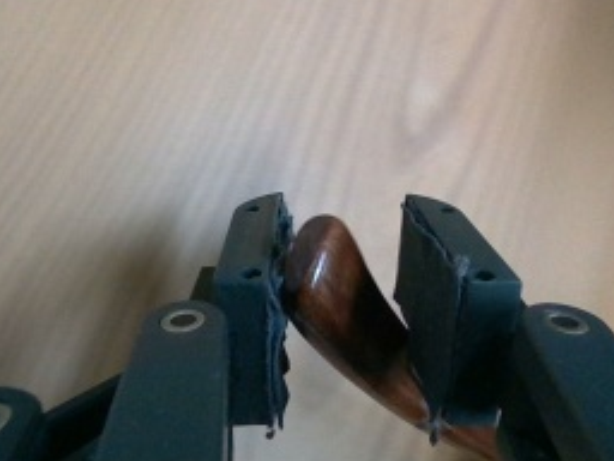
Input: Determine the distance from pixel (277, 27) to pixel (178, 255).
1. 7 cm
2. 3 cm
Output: 1
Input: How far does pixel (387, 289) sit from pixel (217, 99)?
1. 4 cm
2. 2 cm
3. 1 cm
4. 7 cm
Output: 4
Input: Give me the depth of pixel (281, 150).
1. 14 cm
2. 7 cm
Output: 1
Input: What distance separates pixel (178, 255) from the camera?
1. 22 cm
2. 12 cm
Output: 2
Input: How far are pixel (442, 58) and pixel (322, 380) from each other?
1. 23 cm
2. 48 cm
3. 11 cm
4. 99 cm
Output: 3
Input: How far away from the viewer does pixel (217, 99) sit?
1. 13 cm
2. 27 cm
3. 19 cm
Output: 1
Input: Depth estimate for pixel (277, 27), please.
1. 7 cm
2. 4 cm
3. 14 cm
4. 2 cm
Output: 3
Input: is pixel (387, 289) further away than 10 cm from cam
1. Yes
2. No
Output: 1
